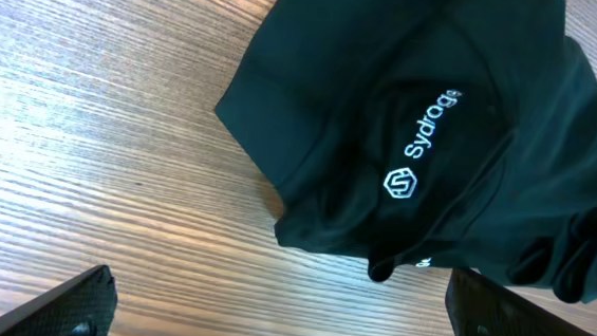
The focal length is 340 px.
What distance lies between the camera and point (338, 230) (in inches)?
8.03

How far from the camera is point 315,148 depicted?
0.629 ft

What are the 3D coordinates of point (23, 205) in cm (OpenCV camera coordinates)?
(-16.0, 2.2, 19.2)

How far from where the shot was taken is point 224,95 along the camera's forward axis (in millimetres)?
178

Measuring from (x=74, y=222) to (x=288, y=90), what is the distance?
154 millimetres

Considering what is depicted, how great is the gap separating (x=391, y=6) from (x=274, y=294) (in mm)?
225

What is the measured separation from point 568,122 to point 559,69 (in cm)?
6.0

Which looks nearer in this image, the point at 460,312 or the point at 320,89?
the point at 460,312

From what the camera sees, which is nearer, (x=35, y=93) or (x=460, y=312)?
(x=460, y=312)

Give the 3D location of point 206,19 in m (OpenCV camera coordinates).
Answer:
(-0.045, -0.072, 0.163)

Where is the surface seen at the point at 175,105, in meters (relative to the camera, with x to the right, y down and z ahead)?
(-0.066, -0.034, 0.182)

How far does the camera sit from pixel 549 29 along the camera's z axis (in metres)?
0.16

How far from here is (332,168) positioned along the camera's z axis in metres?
0.20

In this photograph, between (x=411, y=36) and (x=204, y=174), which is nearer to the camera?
(x=411, y=36)

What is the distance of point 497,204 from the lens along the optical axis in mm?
228

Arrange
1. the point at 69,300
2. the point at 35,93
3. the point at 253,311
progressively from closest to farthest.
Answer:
the point at 69,300
the point at 35,93
the point at 253,311

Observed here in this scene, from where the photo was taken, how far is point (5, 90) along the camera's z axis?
158mm

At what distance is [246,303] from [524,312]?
0.796ft

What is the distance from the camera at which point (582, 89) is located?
0.21 m

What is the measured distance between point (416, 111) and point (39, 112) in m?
0.19

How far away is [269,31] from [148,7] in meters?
0.06

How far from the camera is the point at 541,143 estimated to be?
8.12 inches

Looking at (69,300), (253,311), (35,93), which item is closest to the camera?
(69,300)
